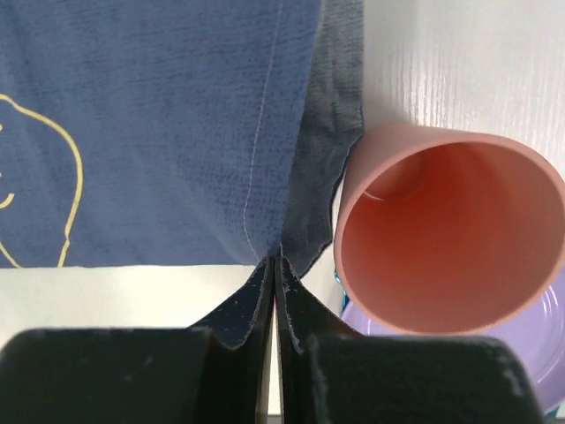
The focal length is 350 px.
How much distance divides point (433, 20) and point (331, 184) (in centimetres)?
11.8

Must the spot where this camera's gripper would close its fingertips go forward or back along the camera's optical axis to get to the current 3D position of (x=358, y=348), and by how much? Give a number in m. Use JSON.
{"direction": "back", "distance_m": 0.116}

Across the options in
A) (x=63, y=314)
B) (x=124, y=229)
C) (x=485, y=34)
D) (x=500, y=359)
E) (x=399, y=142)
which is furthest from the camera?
(x=63, y=314)

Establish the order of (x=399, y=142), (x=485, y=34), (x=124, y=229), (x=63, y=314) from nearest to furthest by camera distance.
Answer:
(x=399, y=142) < (x=485, y=34) < (x=124, y=229) < (x=63, y=314)

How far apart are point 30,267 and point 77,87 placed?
17.5cm

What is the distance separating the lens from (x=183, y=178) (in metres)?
0.246

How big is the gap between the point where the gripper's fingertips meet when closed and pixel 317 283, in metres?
0.152

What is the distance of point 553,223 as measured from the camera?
0.417 ft

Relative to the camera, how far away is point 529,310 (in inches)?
11.10

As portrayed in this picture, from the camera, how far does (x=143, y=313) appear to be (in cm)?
32.5

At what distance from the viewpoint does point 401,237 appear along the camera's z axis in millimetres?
211

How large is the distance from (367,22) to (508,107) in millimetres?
109

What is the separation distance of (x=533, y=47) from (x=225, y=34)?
0.190 meters

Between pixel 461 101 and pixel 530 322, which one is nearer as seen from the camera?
pixel 461 101

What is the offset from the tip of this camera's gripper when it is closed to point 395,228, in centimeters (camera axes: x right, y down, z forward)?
(7.5, -1.2, 7.1)

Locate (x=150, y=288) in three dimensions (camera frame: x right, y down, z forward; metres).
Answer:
(-0.120, 0.067, 0.313)

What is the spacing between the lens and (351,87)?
0.720ft

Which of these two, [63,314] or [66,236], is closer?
[66,236]

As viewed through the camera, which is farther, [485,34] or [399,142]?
[485,34]

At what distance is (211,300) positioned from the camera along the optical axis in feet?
1.022

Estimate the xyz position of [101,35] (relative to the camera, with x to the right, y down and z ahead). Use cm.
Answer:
(-12.1, -12.0, 22.9)

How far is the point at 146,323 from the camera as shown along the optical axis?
33.0cm

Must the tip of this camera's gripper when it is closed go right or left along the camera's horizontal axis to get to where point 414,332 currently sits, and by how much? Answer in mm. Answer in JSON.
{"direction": "right", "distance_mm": 60}

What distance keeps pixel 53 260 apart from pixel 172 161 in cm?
16.0

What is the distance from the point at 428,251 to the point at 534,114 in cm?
12.6

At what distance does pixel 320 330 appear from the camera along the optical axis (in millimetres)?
75

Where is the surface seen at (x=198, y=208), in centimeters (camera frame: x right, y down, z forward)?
(-6.2, -0.5, 25.5)
